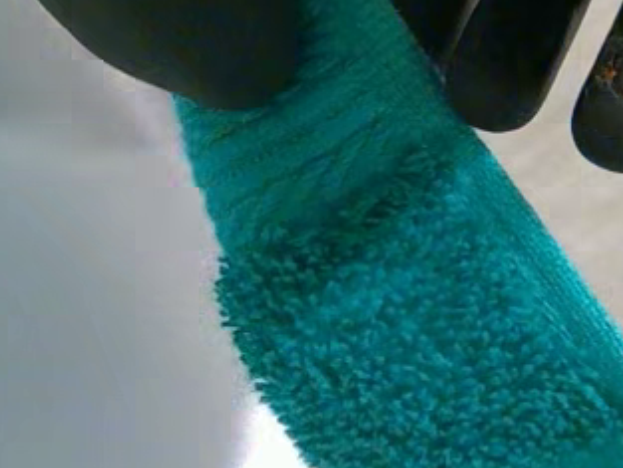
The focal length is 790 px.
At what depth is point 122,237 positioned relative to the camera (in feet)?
1.716

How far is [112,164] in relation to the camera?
558mm

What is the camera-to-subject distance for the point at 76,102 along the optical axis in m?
0.562

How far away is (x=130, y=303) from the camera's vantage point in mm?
497

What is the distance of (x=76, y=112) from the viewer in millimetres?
556

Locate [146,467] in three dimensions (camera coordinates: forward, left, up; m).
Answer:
(0.442, 0.087, -0.123)

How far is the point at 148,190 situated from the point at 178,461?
7.83 inches

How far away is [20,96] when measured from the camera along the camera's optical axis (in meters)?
0.517

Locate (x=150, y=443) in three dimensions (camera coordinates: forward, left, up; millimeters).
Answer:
(452, 87, -113)

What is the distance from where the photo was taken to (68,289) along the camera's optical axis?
0.465 metres

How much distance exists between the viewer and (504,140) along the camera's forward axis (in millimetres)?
572

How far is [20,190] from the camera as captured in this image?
1.550 feet

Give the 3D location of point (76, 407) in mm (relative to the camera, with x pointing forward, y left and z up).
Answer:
(429, 120, -88)
